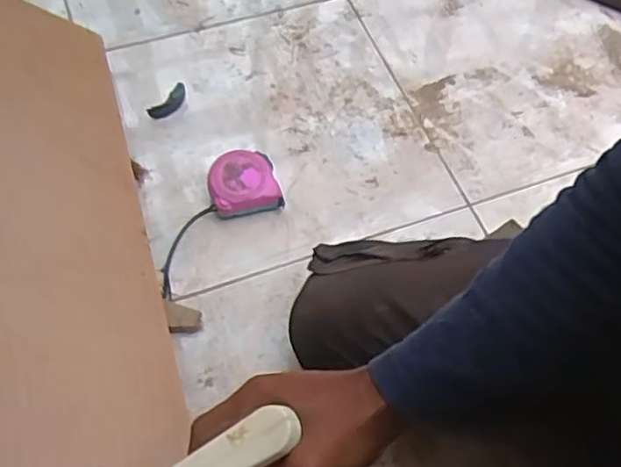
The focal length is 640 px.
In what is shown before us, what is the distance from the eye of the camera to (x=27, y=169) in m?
0.62

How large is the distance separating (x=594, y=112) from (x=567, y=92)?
47 mm

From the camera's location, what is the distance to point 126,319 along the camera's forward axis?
0.57m

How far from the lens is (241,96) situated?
85.2 centimetres

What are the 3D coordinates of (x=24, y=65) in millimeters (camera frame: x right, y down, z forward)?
(-309, -181, 687)

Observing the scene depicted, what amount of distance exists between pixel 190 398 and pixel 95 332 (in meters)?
0.15

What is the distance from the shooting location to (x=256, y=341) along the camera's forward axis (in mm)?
688

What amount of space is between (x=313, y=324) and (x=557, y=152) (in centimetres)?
45.1

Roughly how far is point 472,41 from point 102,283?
2.061 feet

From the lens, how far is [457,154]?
2.682ft

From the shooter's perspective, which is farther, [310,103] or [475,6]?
[475,6]

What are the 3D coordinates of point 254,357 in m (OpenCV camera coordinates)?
(-0.059, 0.133, 0.679)

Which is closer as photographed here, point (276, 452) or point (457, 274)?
point (276, 452)

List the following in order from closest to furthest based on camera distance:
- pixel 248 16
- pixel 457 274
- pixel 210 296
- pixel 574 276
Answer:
1. pixel 574 276
2. pixel 457 274
3. pixel 210 296
4. pixel 248 16

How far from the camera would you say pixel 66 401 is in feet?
1.56

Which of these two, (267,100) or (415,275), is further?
(267,100)

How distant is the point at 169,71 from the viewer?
33.80 inches

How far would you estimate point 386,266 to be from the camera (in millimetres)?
565

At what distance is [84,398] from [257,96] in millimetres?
490

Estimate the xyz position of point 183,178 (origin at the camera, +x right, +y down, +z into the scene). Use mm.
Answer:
(-155, -67, 780)

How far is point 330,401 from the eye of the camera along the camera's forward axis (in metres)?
0.36

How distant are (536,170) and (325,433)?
1.871ft

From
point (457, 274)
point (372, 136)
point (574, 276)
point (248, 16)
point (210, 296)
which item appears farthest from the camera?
point (248, 16)
